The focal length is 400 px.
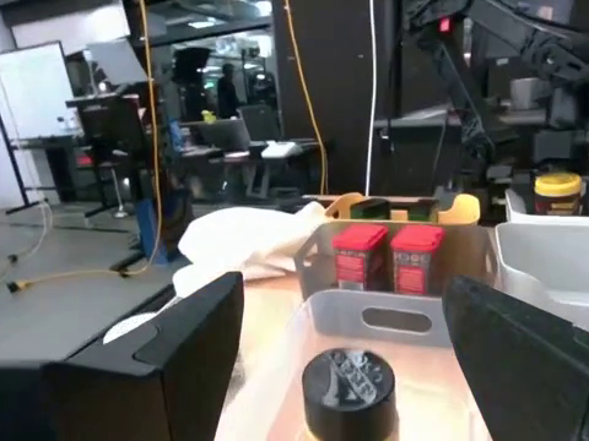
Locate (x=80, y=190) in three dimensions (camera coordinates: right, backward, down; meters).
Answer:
(-2.211, -4.105, -0.310)

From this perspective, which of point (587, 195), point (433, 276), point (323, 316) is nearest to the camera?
point (323, 316)

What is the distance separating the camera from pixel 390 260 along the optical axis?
1.527 feet

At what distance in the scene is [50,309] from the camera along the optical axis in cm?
251.5

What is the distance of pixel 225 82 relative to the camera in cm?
362.1

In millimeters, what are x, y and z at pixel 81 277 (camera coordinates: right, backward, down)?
(-1579, -2941, 424)

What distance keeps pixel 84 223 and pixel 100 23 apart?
1873 millimetres

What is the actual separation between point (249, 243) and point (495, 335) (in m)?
0.482

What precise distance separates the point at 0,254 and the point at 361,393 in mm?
4355

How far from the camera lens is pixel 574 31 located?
0.534 m

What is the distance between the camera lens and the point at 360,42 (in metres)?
2.670

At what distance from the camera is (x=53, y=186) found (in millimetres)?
4120

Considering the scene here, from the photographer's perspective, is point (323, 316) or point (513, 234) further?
point (513, 234)

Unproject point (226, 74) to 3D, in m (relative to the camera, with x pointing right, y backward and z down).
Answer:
(-0.615, -3.595, -1.321)

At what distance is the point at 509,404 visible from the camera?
0.250 feet

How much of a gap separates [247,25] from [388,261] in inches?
133.92

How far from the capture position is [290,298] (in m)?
0.504

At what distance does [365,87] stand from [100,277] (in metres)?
2.330

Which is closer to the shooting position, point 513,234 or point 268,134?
point 513,234

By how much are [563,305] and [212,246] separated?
1.323 feet

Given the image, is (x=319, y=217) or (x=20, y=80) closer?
(x=319, y=217)

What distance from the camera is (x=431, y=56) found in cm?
70.0

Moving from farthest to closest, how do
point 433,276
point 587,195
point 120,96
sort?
point 120,96 → point 587,195 → point 433,276
